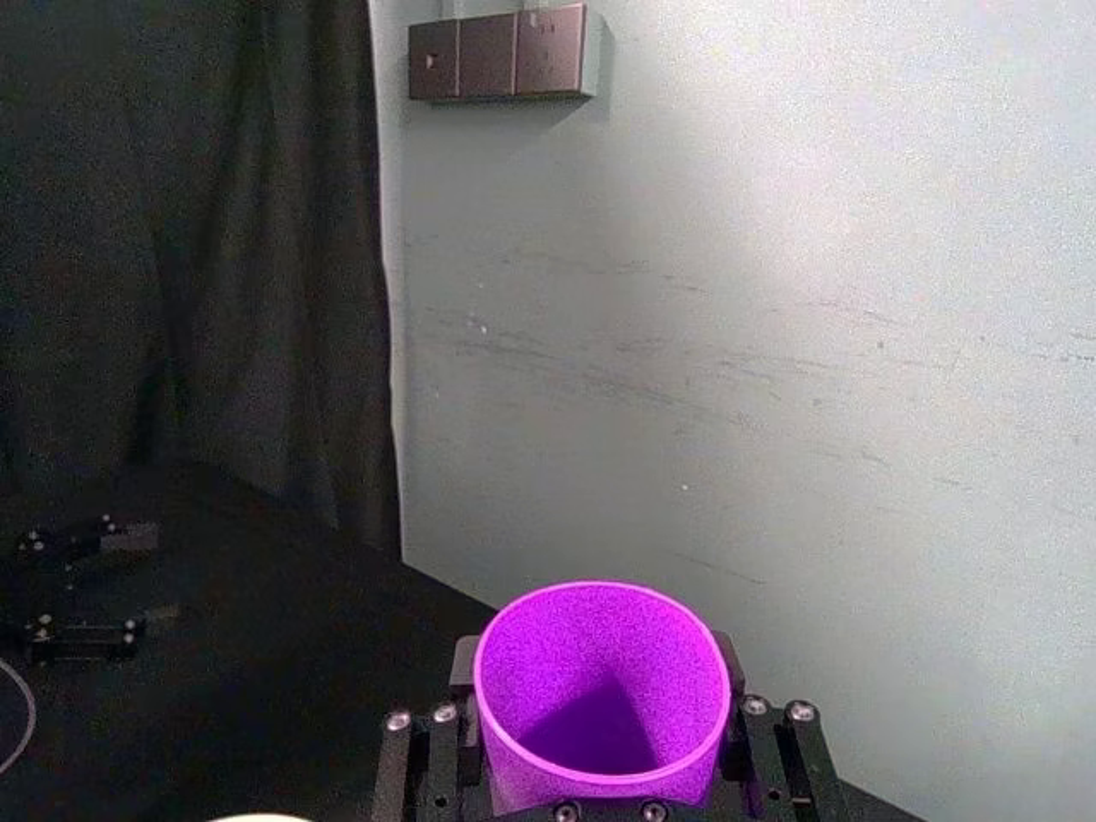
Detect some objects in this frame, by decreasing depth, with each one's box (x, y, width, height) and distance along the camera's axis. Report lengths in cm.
- black curtain: [0, 0, 399, 551], 85.2 cm
- brown wall switch box: [408, 21, 51, 78], 82.9 cm
- brown wall switch box: [457, 14, 60, 84], 78.6 cm
- brown wall switch box: [515, 3, 86, 93], 73.7 cm

